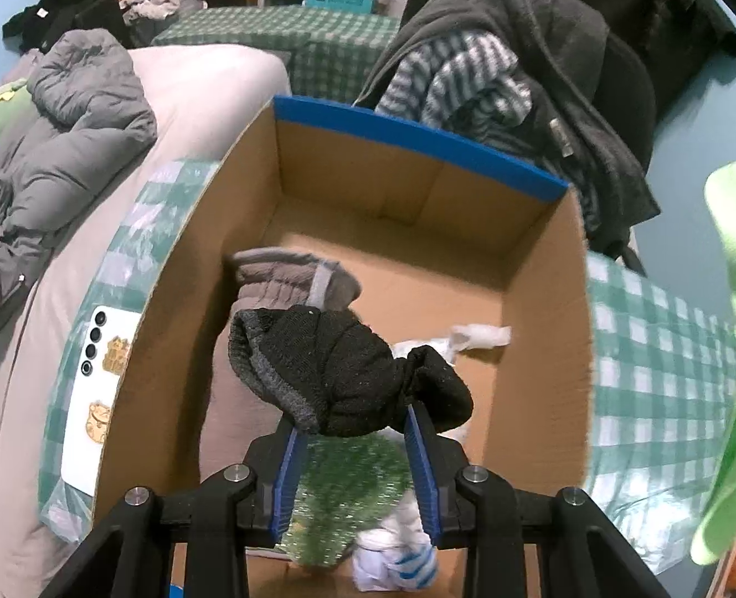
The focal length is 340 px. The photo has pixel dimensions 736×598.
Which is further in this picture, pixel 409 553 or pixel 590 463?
pixel 590 463

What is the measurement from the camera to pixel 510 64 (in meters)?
0.311

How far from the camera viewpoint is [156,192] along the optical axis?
28.1cm

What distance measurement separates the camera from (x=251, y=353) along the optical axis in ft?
0.364

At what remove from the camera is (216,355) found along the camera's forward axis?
0.189 meters

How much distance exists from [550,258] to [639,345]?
21.6 cm

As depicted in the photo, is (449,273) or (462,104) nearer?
(449,273)

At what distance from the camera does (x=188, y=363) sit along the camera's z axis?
182 millimetres

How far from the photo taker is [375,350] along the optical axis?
0.110 meters

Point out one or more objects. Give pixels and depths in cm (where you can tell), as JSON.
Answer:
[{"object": "open cardboard box", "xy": [411, 131], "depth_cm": 20.5}, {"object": "grey jacket", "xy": [24, 197]}, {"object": "blue-striped sock", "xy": [406, 557], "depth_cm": 15.4}, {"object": "white phone", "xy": [96, 391], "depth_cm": 19.9}]

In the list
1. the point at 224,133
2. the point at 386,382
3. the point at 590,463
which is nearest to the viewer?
the point at 386,382

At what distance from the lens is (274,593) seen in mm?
135

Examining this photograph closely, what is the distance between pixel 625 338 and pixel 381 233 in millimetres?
295

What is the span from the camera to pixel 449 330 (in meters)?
0.269

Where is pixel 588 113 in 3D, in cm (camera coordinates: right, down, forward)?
(32.0, -27.4, 36.0)

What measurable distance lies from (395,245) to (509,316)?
114mm

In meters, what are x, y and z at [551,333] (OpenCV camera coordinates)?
(0.121, 0.021, 0.200)

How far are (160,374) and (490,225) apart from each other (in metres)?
0.260
